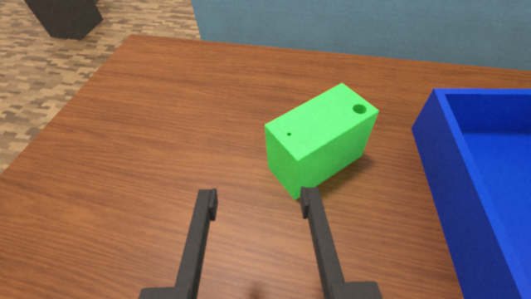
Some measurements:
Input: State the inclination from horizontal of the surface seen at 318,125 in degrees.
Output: 0
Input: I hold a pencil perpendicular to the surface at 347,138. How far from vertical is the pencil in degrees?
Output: 90
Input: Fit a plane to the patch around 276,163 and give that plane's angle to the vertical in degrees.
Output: 0
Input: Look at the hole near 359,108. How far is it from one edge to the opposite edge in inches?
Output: 0.5
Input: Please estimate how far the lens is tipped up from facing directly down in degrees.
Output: 37
